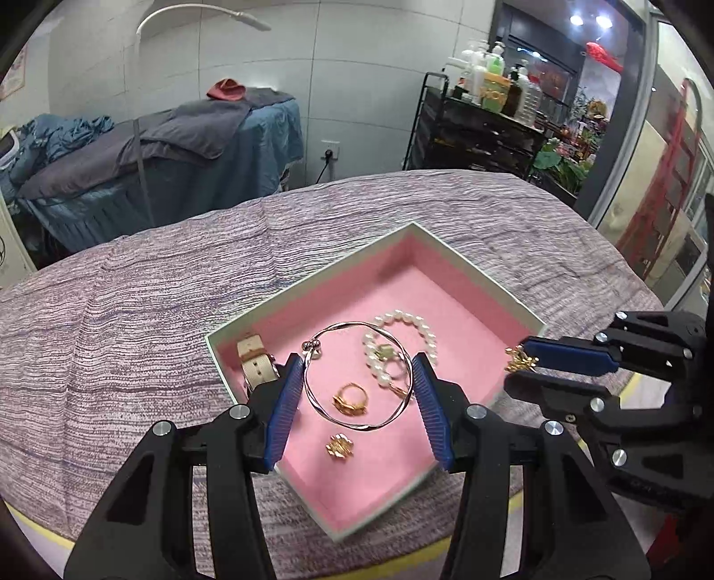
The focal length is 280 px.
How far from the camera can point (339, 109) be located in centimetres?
105.3

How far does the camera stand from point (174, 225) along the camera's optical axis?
310 mm

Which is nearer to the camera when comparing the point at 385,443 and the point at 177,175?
the point at 385,443

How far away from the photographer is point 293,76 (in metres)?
0.932

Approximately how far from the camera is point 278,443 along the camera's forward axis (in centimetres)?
7.6

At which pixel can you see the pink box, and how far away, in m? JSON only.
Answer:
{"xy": [447, 252], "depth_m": 0.221}

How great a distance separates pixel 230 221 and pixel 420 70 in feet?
3.640

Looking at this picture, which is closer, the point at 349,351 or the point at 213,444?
the point at 213,444

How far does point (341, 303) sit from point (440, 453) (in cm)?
17.3

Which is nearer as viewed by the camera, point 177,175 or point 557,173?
point 177,175

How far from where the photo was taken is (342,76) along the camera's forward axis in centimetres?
93.0

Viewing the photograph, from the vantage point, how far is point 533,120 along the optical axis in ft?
1.953

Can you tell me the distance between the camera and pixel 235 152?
24.25 inches

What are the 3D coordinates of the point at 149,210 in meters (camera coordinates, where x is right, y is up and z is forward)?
(-0.523, 0.197, 0.528)

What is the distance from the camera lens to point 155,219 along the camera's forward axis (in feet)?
2.002

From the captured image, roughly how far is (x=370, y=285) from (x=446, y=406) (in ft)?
0.570

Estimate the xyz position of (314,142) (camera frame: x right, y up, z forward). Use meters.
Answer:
(-0.201, 0.697, 1.179)

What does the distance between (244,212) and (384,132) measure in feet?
3.424

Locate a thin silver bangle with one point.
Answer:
[357, 374]
